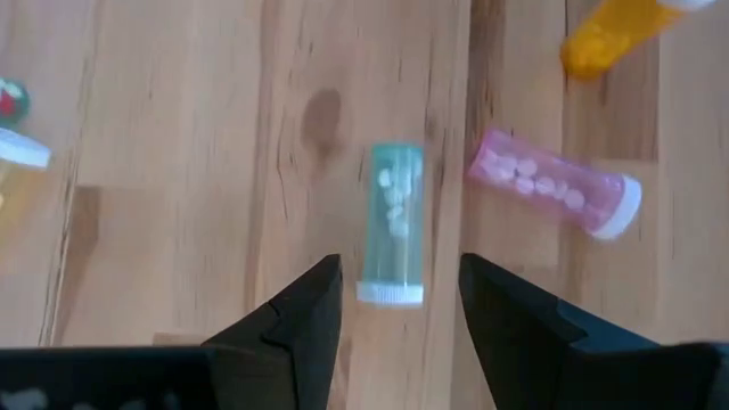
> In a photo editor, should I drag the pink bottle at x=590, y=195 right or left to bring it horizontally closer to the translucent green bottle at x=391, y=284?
Left
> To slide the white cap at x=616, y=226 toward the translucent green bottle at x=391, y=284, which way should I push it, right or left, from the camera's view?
Left
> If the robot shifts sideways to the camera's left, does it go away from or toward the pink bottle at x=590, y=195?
Away from
